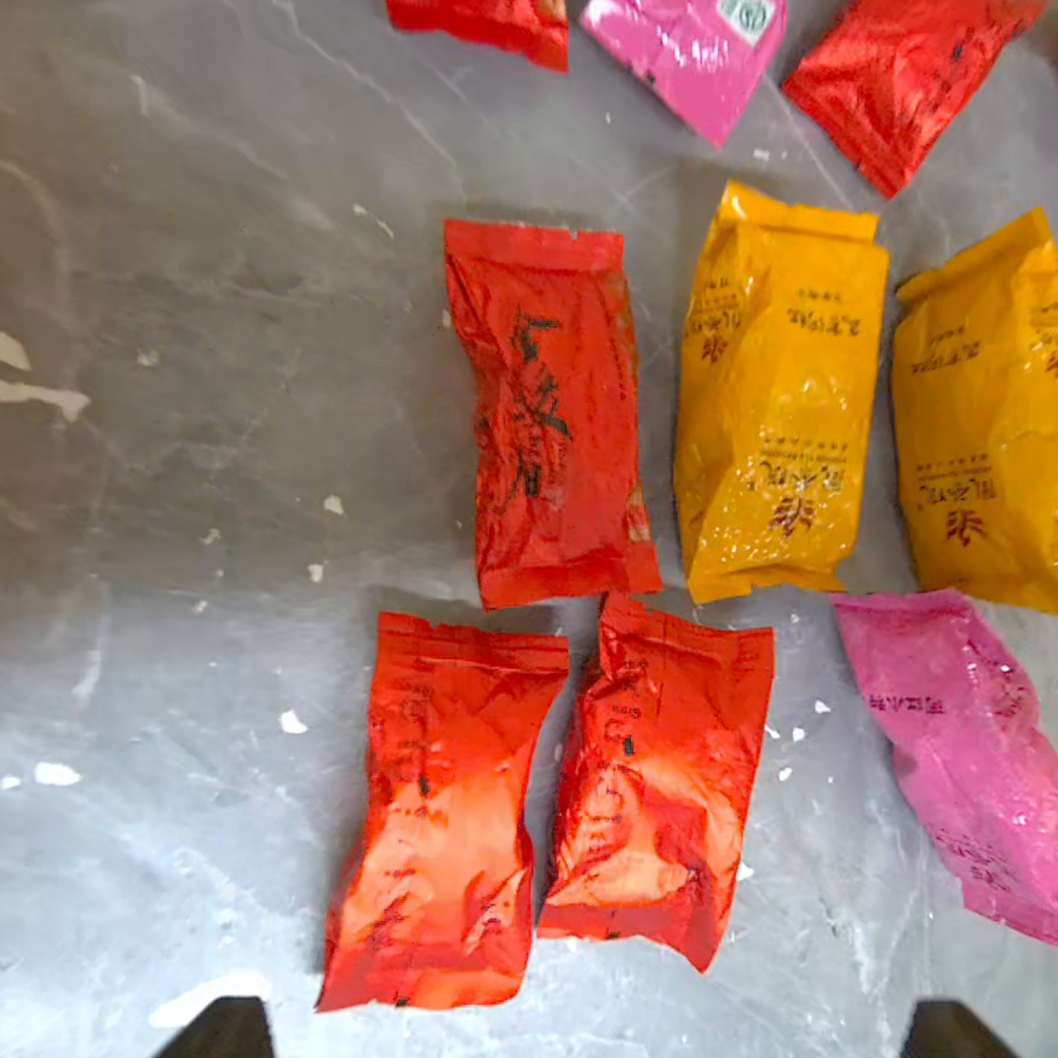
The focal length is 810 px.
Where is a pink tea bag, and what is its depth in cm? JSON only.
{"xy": [942, 680], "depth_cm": 24.6}
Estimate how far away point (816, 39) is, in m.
0.289
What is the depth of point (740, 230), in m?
0.231
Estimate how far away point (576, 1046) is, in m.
0.250
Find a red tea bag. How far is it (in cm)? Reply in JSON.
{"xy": [676, 701], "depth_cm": 22.9}
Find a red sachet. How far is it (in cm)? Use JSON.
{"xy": [538, 297], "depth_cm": 21.9}
